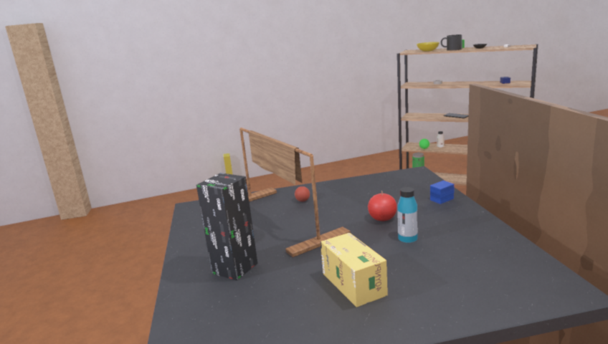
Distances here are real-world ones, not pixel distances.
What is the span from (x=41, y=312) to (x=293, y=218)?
1873 mm

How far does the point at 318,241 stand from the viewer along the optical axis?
1.05 m

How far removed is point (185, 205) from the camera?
136.4 centimetres

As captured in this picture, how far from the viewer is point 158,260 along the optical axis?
2807 millimetres

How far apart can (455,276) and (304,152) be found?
400 millimetres

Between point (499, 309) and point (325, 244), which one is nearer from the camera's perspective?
point (499, 309)

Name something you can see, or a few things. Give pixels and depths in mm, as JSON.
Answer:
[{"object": "box", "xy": [227, 225], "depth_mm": 912}, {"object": "block", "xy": [442, 192], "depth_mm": 1207}, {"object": "bottle", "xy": [407, 216], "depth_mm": 1018}]

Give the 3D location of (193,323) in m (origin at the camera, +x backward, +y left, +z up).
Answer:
(-0.833, 0.198, -0.272)

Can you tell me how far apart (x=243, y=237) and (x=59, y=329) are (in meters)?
1.78

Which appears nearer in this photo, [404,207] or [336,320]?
[336,320]

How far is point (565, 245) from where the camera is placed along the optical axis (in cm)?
112.2

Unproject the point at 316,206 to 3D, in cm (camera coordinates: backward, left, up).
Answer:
(-103.6, -2.8, -7.6)

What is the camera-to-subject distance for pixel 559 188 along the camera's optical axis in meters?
1.11

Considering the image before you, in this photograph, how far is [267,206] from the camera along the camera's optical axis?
4.281ft

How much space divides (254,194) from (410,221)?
0.51m

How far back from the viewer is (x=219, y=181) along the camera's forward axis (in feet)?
3.04

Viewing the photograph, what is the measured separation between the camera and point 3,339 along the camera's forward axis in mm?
2213

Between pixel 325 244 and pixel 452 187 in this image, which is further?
pixel 452 187
